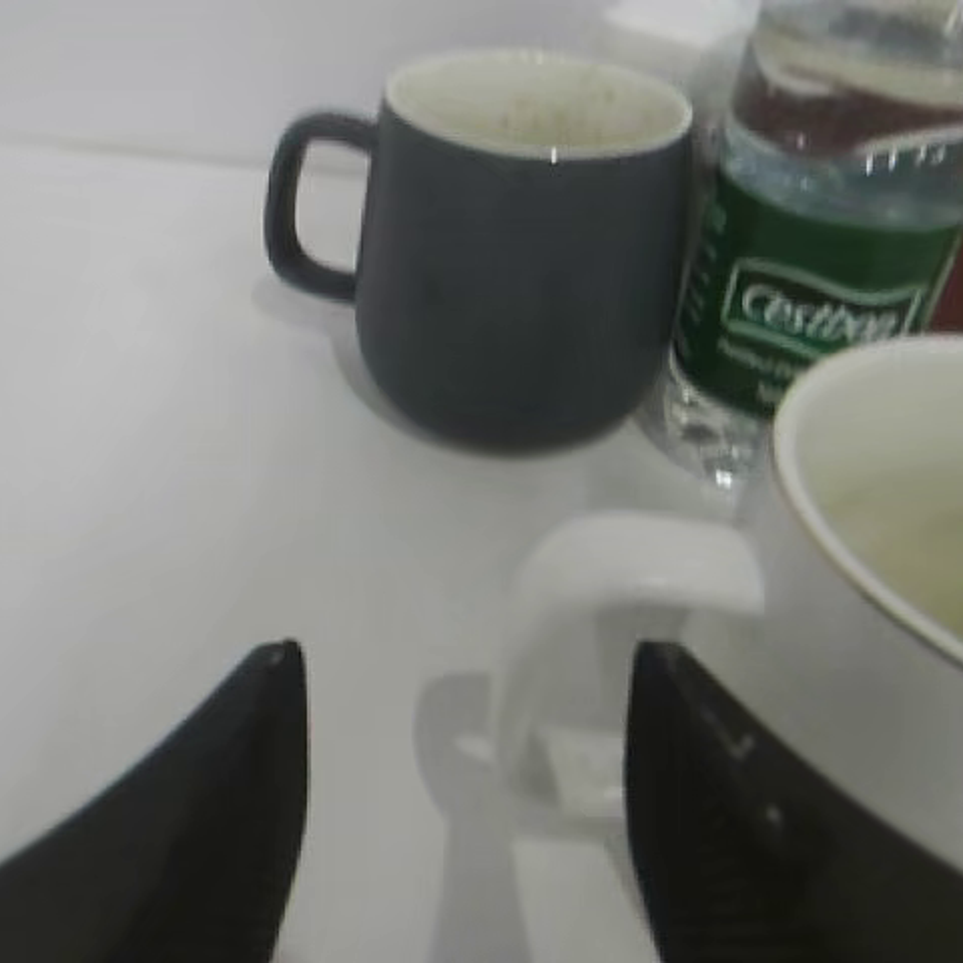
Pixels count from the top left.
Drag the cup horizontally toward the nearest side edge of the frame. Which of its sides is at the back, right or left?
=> Left.
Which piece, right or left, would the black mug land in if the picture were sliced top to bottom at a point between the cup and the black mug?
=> Left.
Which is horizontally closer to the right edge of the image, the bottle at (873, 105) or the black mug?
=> The bottle.
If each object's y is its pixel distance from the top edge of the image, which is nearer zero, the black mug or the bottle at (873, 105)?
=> The bottle.
